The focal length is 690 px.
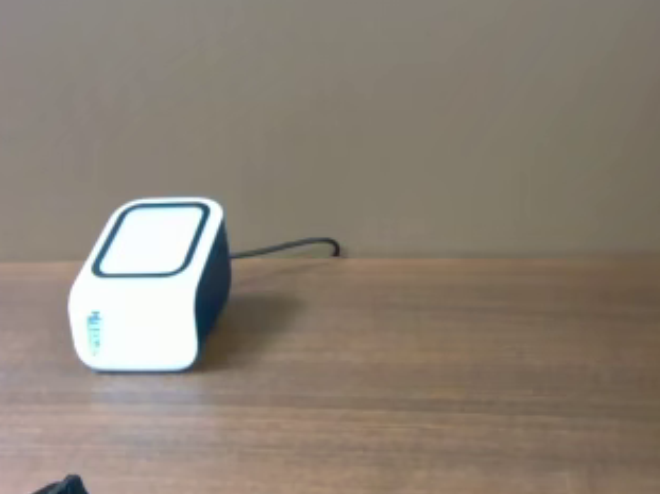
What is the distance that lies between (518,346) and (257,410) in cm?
18.6

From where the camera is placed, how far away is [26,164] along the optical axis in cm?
68.0

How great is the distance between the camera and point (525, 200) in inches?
23.81

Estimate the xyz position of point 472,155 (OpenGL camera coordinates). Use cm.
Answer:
(12.6, 8.0, -59.7)

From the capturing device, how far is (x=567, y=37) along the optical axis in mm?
542

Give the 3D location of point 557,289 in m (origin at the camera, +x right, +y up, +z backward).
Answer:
(0.190, -0.035, -0.556)

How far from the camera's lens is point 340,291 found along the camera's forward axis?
0.591 m

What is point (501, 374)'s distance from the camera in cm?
45.1

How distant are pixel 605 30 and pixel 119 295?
0.421 meters

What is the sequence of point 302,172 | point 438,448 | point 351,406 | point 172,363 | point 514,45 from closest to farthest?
point 438,448
point 351,406
point 172,363
point 514,45
point 302,172

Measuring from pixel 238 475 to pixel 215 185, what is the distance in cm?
32.6

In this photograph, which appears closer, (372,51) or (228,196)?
(372,51)

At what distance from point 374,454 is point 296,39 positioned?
35.4cm

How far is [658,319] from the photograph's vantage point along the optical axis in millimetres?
495

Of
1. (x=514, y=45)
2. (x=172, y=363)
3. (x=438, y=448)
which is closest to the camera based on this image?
(x=438, y=448)

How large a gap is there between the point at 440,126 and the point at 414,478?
1.063 ft

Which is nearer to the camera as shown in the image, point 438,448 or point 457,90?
point 438,448

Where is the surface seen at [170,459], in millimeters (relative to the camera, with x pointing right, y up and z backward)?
(-90, -123, -410)

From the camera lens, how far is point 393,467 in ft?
1.246

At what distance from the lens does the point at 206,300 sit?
1.664ft

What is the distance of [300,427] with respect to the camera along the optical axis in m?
0.425

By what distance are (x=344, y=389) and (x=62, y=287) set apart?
1.053ft

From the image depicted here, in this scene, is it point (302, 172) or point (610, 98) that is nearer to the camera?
point (610, 98)
